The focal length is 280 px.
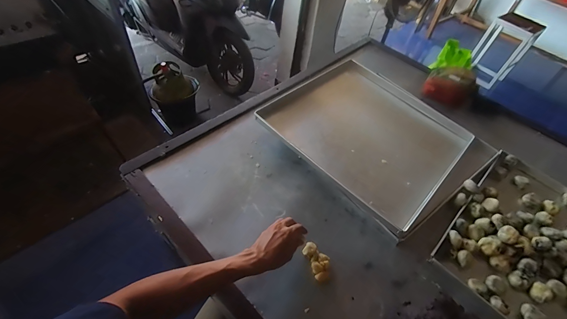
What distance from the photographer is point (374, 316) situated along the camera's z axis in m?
0.557

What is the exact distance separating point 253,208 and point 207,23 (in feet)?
5.255

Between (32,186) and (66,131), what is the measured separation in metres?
0.328

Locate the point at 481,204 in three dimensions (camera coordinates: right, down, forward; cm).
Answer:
(51.3, 11.7, 72.3)

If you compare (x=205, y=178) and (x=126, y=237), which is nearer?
(x=205, y=178)

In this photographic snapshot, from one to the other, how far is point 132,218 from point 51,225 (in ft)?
1.422

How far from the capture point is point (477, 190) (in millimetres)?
736

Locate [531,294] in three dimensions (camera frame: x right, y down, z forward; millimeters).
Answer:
(532, 290, 601)

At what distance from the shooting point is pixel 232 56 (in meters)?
2.048

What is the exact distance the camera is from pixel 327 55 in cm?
183.8

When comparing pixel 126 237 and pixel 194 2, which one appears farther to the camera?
pixel 126 237

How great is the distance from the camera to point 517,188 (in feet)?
2.660

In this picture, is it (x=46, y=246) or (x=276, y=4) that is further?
(x=276, y=4)

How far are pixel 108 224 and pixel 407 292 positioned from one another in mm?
1846

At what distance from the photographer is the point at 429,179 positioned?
75.9 cm

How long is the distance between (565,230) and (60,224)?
7.048 feet

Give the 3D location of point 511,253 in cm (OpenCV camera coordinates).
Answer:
(52.4, 21.6, 64.2)

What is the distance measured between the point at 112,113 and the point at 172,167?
1.209 meters

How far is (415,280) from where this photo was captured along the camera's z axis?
2.003 feet

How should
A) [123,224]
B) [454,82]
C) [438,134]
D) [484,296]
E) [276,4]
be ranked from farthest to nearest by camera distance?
1. [276,4]
2. [123,224]
3. [454,82]
4. [438,134]
5. [484,296]

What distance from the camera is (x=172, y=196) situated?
2.193 feet

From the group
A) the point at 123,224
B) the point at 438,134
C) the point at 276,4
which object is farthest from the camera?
the point at 276,4

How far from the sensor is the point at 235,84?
2175 mm
